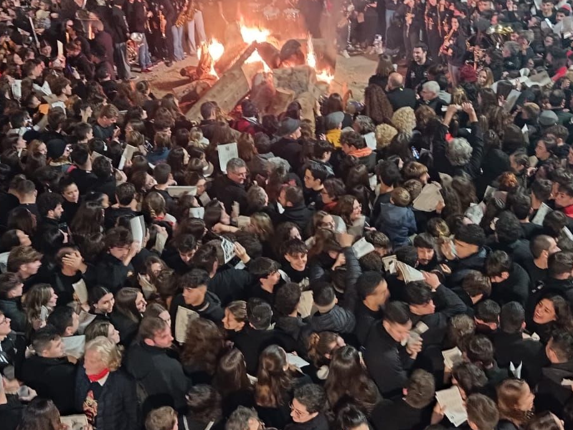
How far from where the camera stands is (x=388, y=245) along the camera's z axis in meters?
5.50

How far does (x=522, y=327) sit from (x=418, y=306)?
74cm

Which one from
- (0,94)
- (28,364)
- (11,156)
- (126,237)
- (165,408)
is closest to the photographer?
(165,408)

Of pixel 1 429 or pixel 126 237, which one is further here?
pixel 126 237

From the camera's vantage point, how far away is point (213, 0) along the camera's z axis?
1568 centimetres

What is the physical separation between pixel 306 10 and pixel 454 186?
977cm

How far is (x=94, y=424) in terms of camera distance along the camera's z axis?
439cm

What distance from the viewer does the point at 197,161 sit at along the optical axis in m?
6.96

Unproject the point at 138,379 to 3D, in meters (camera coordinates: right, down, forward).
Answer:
(-0.98, 1.09, 4.48)

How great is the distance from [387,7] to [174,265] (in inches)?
421

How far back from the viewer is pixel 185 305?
5010mm

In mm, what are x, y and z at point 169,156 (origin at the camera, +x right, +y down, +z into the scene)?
(-1313, -668, 7454)

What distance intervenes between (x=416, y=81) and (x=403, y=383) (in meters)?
7.11

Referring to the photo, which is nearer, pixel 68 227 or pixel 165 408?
pixel 165 408

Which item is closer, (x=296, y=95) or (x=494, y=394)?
(x=494, y=394)

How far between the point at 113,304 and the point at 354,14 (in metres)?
11.2

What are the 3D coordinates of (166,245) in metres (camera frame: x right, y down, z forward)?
(-1.10, 0.28, 6.10)

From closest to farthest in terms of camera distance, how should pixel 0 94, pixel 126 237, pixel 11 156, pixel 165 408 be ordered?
pixel 165 408
pixel 126 237
pixel 11 156
pixel 0 94

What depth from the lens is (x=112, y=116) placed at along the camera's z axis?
28.1 ft

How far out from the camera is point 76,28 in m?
12.7

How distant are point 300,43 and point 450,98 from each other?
190 inches

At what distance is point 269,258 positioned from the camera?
560 centimetres

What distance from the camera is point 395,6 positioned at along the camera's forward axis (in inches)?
565
